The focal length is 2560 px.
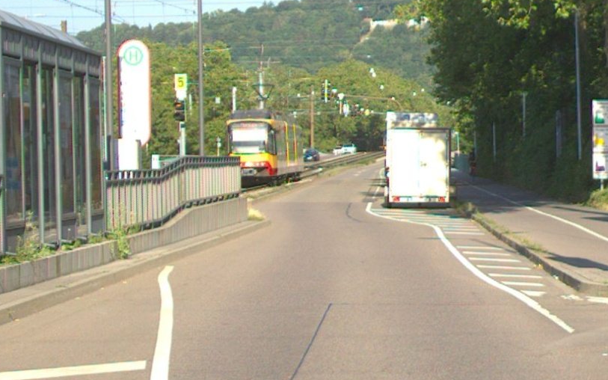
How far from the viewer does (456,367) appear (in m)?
21.2

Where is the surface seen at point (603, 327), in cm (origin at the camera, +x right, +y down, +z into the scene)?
(309, 141, 2641)

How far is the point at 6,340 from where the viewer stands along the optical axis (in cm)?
2296

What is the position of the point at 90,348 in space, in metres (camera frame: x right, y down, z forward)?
(-1.91, 1.41, 23.03)

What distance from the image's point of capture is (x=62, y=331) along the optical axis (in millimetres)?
25579

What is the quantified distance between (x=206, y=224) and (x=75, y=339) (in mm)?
22282

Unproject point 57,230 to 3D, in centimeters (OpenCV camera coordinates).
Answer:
(-279, 46, 2915)

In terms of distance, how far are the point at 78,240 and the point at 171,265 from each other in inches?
289

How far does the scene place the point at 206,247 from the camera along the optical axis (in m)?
45.6

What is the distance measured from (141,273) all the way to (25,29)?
6.62m

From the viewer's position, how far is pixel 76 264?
31330 mm

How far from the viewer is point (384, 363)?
21520mm

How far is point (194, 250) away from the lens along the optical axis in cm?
4387

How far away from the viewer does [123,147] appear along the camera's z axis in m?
35.8

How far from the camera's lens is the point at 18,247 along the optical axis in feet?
89.1
